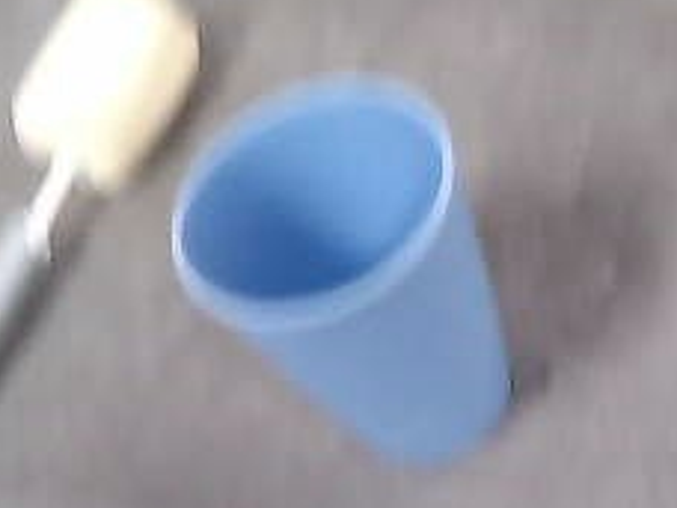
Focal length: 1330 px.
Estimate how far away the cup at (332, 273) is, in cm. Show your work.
Physical span ≈ 11.5 cm
Opposite edges: (282, 94), (384, 455)
Span in the image = sqrt((384 - 282)^2 + (455 - 94)^2) = 375 px
Distance from the camera = focal length * physical span / span in the image = 1330 * 11.5 / 375 = 40.8 cm
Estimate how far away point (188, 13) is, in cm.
58.7
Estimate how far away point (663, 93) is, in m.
0.48
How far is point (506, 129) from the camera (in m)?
0.50
